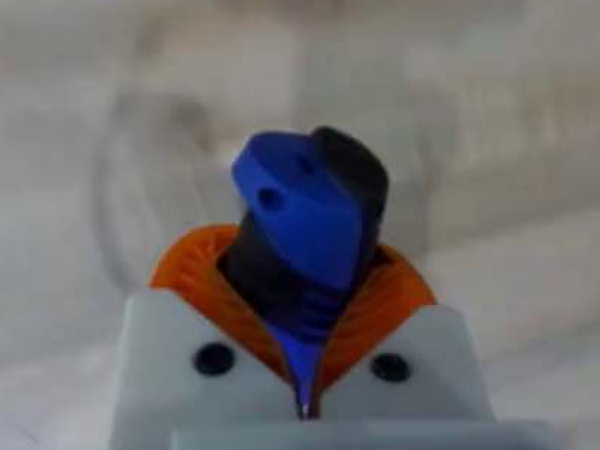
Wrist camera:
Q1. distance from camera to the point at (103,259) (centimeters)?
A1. It's about 32.0 cm away.

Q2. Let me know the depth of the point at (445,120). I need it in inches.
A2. It's 13.0 in away.

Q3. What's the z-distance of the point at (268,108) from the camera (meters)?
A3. Maybe 0.312 m.

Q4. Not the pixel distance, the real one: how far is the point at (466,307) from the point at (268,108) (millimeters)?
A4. It's about 181 mm.

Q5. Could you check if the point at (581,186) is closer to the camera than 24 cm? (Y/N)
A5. N

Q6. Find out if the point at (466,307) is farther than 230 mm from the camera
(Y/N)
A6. Y

